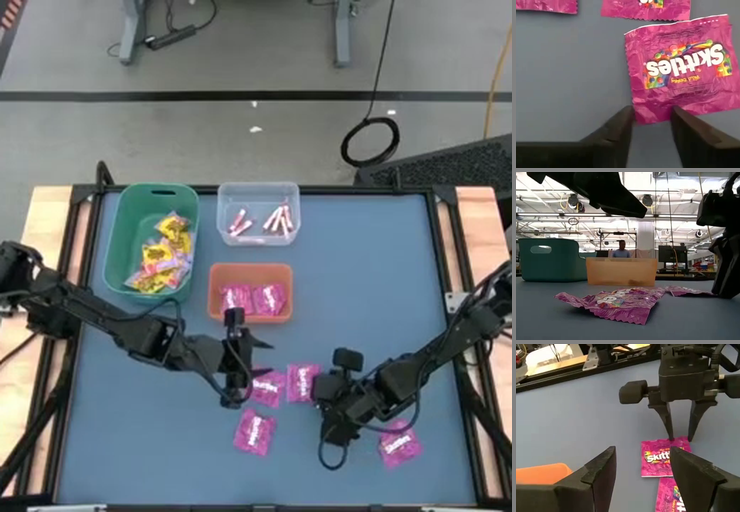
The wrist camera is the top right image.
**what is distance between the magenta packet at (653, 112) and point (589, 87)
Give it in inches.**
1.9 in

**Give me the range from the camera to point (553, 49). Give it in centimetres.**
11.9 cm

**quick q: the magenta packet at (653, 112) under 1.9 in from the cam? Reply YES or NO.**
NO

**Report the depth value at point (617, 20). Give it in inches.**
4.7 in

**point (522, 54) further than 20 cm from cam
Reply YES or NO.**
NO

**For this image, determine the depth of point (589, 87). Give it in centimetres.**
11.3 cm

